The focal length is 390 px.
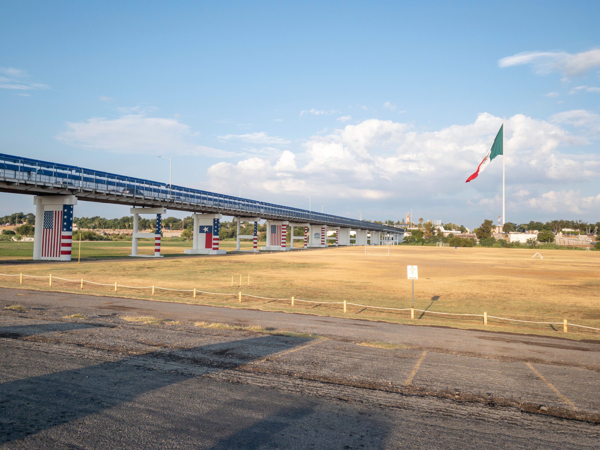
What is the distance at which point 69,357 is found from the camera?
1059 cm

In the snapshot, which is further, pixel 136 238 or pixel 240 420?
pixel 136 238

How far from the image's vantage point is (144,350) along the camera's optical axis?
1149 centimetres

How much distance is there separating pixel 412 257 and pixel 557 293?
158 feet

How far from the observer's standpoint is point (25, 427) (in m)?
6.62

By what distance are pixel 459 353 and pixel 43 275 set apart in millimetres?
32927

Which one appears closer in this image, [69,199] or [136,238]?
[69,199]

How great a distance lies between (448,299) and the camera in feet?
89.1

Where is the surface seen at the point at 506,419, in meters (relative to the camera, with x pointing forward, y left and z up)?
(7.50, -3.99, -3.76)

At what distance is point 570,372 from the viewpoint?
10.6 metres

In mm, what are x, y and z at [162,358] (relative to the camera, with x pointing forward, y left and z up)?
(10828, 3841, -3710)

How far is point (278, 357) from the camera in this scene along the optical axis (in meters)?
11.1

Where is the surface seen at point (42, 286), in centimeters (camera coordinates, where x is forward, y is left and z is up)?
(2652, 1762, -417)

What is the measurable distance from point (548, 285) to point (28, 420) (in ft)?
127

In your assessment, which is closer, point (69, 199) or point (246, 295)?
point (246, 295)

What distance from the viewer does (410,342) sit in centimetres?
1372

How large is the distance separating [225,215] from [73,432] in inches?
2854

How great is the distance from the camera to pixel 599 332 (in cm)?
1767

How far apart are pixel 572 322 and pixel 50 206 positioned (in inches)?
2039

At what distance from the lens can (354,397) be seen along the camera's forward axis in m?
8.36

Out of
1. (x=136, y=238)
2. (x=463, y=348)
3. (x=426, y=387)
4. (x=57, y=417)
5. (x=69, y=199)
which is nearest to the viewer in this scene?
(x=57, y=417)

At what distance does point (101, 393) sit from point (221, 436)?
335cm

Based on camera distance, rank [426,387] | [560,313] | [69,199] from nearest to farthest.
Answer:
[426,387], [560,313], [69,199]
